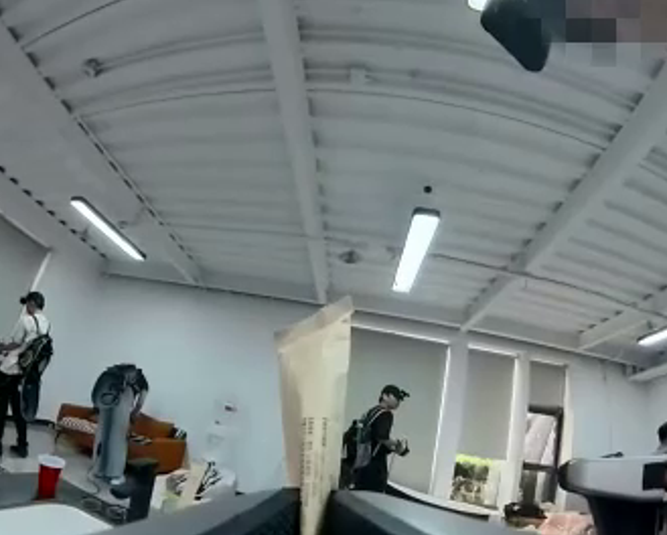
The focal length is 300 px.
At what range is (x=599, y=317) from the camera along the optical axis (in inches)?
125.59

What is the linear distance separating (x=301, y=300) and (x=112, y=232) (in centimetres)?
243.5

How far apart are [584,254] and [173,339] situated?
4921 mm

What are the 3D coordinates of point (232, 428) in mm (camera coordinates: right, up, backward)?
(-1212, -1870, -3135)

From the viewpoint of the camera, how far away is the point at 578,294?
2.958 m

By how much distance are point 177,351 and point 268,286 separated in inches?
62.52

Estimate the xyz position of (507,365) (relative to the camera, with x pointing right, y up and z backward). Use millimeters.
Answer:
(2522, -1297, -3898)

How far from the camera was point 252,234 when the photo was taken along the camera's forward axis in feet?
10.757

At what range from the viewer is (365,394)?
366.7 cm

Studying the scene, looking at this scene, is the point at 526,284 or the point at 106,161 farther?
the point at 526,284

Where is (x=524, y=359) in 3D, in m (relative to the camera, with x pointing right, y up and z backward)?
(2.764, -1.199, -3.874)

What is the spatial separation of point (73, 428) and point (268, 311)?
120.13 inches

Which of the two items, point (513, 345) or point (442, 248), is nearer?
point (442, 248)

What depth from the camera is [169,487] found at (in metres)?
1.999

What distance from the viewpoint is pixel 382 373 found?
3.815 metres

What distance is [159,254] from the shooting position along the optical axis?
12.785ft

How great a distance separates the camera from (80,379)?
3519mm

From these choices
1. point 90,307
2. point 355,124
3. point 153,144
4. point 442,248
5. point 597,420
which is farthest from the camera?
point 90,307

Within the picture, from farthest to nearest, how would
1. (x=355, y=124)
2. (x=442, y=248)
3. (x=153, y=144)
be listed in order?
(x=442, y=248)
(x=153, y=144)
(x=355, y=124)

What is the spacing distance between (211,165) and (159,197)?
896mm

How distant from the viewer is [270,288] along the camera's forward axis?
13.620ft

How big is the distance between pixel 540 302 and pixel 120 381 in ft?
15.723

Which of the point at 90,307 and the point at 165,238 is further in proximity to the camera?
the point at 90,307
